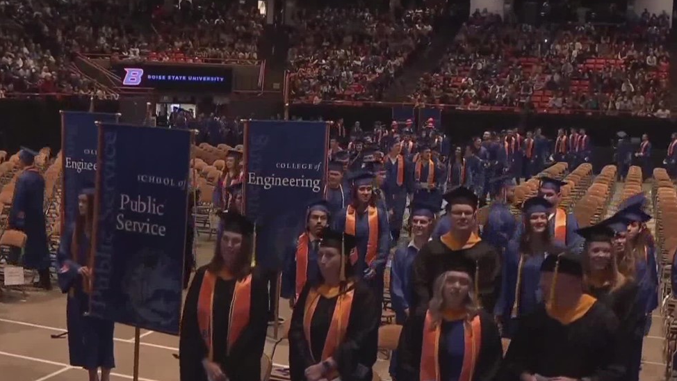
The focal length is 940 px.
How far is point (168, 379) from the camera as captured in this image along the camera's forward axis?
8276 millimetres

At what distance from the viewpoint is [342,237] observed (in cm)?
523

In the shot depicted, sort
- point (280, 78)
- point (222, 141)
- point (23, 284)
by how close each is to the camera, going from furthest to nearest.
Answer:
point (280, 78) > point (222, 141) > point (23, 284)

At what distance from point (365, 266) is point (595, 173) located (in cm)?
2336

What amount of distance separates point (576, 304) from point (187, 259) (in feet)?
16.2

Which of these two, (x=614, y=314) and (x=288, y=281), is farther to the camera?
(x=288, y=281)

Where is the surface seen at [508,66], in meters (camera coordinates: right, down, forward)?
(6.64, -4.85, 36.80)

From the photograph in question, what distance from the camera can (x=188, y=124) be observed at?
3009 cm

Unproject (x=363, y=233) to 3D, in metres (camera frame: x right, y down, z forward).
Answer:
(0.23, 0.40, 8.73)

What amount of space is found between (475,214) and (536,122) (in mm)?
25743

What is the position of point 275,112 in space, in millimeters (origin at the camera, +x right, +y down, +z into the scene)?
(-2347, -2917, 34932)

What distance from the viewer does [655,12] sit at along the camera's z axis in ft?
132

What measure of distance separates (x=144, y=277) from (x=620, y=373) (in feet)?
10.0

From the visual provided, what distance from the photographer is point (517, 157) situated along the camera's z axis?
2663 cm

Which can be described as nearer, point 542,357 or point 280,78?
point 542,357

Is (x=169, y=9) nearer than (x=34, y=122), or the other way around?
(x=34, y=122)

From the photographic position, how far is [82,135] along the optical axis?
8986 millimetres

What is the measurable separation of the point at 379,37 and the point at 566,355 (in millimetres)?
36811

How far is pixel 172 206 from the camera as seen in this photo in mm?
5895

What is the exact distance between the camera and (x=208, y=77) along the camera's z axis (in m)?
32.8

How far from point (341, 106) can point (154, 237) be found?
27.4m

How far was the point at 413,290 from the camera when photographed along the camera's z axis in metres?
5.92

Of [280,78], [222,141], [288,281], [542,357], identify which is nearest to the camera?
[542,357]
